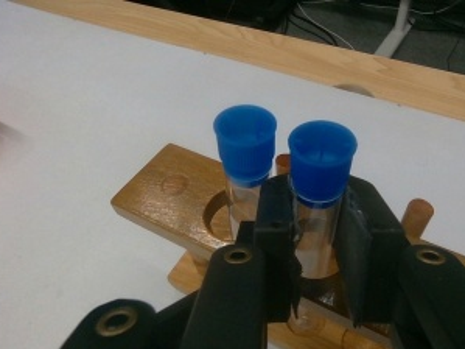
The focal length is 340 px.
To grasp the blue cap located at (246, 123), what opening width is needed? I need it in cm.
1.2 cm
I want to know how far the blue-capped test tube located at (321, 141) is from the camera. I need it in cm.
7.5 cm
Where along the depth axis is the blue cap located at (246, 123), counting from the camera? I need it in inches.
3.0 in
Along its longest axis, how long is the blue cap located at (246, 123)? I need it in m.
0.019 m
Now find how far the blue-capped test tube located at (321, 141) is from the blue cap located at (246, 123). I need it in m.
0.017 m
